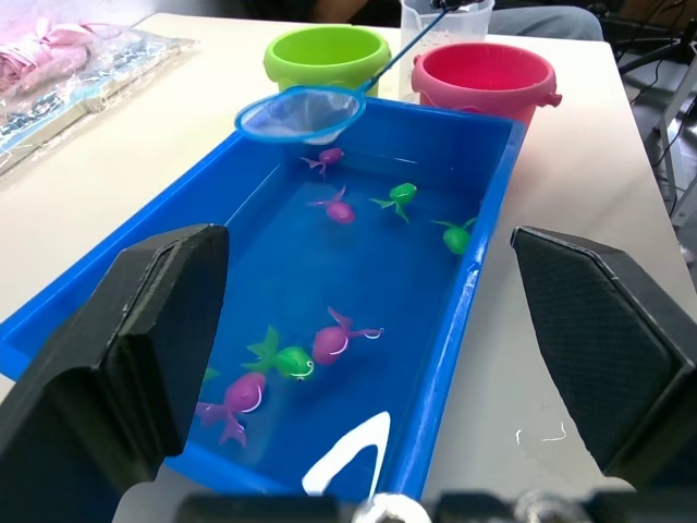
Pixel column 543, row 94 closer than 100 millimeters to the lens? Nope.
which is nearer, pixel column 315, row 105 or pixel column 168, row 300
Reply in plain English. I'd say pixel column 168, row 300.
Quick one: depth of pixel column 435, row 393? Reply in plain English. It's about 157 millimeters away.
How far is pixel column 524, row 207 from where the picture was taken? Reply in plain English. The depth is 336 millimeters.
